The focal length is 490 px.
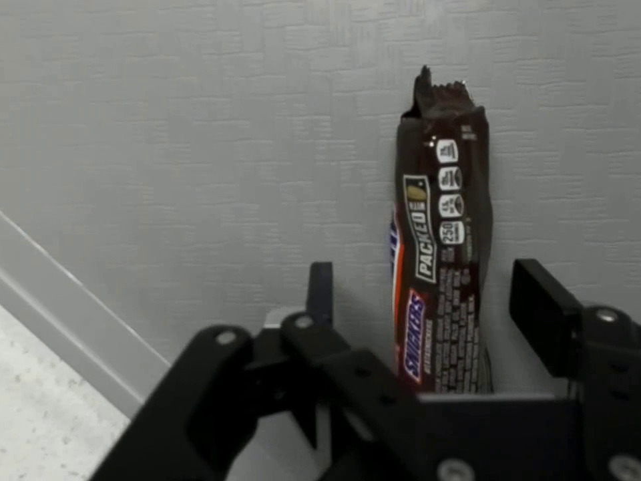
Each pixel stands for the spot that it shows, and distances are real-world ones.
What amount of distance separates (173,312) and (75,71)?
0.103 m

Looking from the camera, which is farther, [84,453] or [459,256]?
[84,453]

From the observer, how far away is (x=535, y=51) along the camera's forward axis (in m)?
0.169

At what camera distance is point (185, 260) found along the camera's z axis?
20.0 cm

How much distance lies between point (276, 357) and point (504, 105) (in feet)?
0.403

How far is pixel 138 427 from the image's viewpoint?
86 mm

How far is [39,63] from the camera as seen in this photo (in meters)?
0.192

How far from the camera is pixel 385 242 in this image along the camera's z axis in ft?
0.619

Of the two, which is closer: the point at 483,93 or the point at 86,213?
the point at 483,93

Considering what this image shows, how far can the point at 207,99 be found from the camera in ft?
0.613

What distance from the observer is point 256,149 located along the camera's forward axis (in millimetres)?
188

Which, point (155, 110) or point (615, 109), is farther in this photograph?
point (155, 110)

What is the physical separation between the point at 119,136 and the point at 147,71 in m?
0.028

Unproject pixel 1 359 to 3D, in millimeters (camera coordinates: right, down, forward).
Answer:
(-143, 53, 223)

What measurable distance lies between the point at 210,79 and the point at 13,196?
0.097 metres

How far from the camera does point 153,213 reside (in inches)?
7.80

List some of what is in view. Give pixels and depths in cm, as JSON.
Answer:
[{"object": "chocolate bar", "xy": [443, 232], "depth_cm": 15.4}]

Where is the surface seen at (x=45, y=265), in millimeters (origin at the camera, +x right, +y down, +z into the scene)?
(-114, 10, 206)
